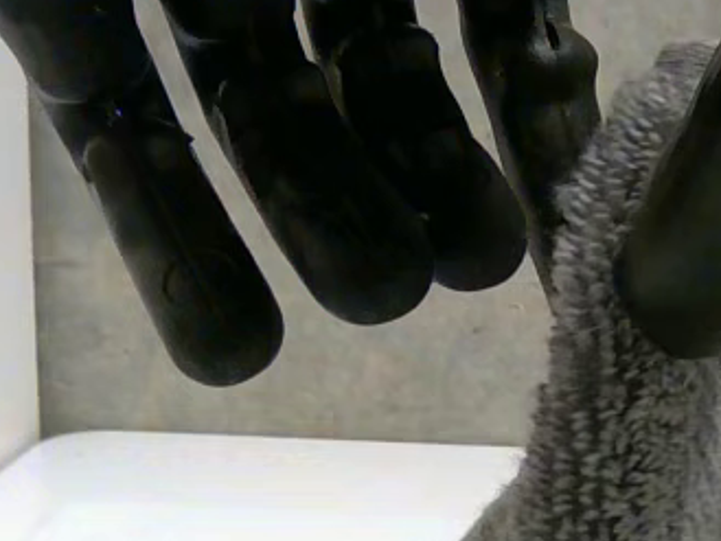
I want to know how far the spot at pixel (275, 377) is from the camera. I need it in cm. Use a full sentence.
From where the picture was taken, the spot at pixel (275, 377) is about 73.4 cm away.
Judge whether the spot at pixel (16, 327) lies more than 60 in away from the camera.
no
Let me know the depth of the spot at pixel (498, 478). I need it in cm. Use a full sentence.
The spot at pixel (498, 478) sits 64.4 cm from the camera.
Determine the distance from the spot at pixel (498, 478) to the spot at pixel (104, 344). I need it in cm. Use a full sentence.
The straight-line distance between the spot at pixel (498, 478) and the spot at pixel (104, 344) is 34.2 cm.
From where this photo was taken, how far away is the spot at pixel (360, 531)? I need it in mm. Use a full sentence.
Seen from the camera, the spot at pixel (360, 531) lies at a depth of 538 mm.
